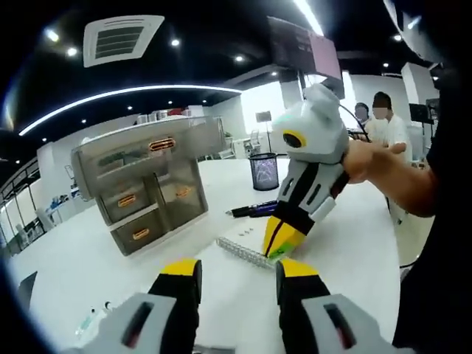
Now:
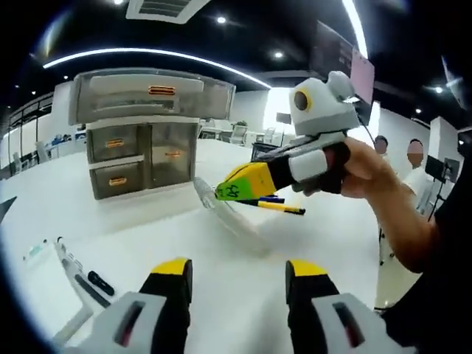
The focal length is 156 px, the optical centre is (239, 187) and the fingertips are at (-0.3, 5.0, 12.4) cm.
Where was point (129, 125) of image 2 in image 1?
[135, 180]
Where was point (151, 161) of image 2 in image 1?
[165, 207]
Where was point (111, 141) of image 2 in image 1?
[123, 200]
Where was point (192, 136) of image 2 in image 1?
[195, 170]
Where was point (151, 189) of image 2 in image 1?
[173, 230]
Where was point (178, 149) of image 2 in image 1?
[186, 186]
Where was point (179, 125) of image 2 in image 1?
[179, 164]
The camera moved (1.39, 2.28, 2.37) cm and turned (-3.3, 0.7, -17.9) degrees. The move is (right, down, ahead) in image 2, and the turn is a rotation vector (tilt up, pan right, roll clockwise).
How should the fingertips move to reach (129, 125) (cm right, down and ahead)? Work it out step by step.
Match in image 1: (135, 180)
Lens distortion: too large to triangulate
Estimated depth ≈ 20.1 cm
Right of the camera ≈ -18.7 cm
Down from the camera ≈ -10.5 cm
Offset = (right, down, depth) - fingertips = (-18.7, -10.5, 20.1) - (-0.3, 5.0, 12.4) = (-18.4, -15.5, 7.7) cm
Between the fingers? no
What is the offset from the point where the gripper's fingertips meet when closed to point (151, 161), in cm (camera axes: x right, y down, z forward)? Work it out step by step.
Match in image 1: (165, 207)
Lens distortion: too large to triangulate
Estimated depth ≈ 25.7 cm
Right of the camera ≈ -16.5 cm
Down from the camera ≈ -4.8 cm
Offset = (right, down, depth) - fingertips = (-16.5, -4.8, 25.7) - (-0.3, 5.0, 12.4) = (-16.2, -9.8, 13.3) cm
Between the fingers? no
